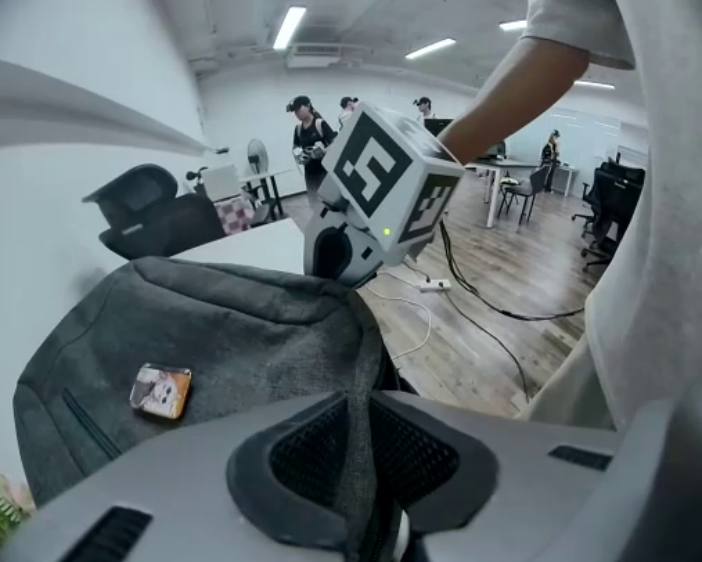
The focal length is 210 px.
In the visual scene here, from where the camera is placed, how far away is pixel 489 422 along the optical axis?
0.060 meters

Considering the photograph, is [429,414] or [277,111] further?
[277,111]

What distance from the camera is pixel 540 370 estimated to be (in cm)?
82.7

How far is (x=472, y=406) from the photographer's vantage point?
0.776 m

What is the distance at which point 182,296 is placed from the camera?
193 mm

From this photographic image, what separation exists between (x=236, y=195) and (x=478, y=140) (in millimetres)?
1797

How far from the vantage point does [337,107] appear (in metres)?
3.746

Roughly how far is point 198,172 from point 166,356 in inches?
107.35

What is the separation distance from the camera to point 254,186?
120.96 inches

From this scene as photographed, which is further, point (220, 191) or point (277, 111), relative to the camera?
point (277, 111)

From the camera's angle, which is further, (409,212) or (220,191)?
(220,191)

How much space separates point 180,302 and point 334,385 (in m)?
0.188

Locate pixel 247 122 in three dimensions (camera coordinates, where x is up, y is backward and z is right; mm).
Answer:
(3023, -3208, -1967)

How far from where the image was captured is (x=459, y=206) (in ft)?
9.275

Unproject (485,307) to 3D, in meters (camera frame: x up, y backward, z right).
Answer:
(-0.178, -1.257, 0.907)

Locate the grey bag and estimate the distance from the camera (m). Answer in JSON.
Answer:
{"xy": [230, 337], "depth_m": 0.168}

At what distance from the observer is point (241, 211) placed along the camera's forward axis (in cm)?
150.6

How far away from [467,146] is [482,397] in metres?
1.065
